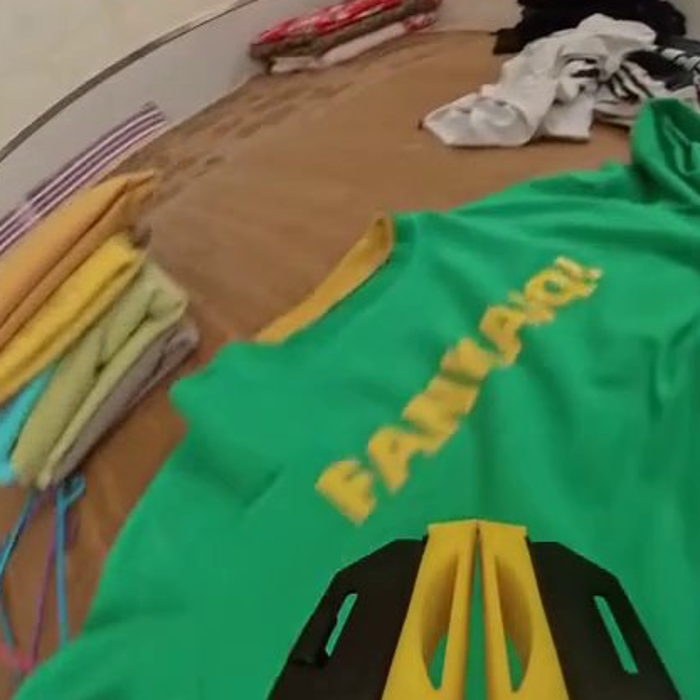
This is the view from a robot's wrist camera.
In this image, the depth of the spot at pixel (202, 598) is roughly 291 millimetres.
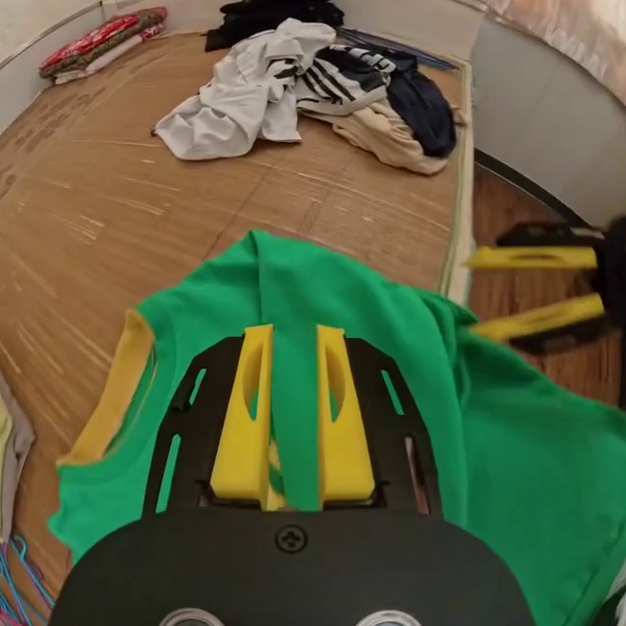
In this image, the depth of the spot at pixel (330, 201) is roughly 351 millimetres.
